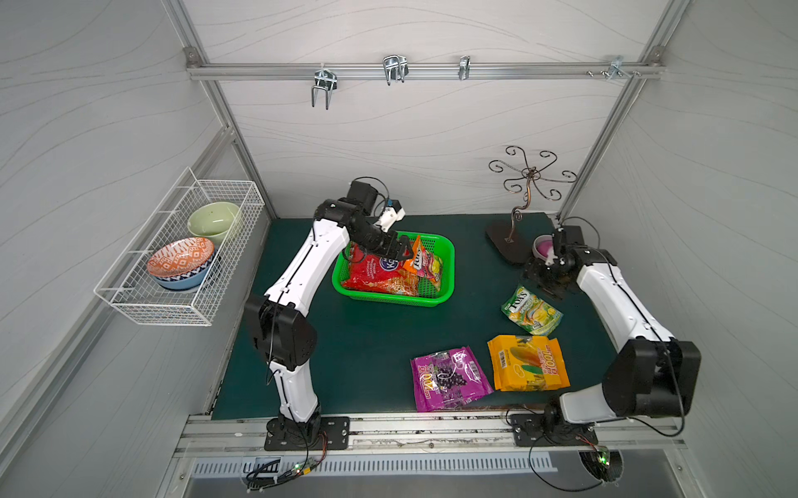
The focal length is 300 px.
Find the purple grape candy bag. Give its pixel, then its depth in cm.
(449, 380), 78.5 cm
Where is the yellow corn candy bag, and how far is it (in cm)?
(521, 362), 81.0 cm
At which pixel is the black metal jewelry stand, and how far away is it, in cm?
(505, 236), 113.3 cm
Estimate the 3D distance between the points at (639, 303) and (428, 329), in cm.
54.5
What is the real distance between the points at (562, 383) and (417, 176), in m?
0.80
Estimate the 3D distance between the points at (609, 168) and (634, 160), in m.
0.10
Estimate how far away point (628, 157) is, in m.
0.92
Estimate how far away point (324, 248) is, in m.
0.54
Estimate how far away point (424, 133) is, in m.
1.00
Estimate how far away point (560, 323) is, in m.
0.94
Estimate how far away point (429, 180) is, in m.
1.15
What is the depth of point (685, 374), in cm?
43.0
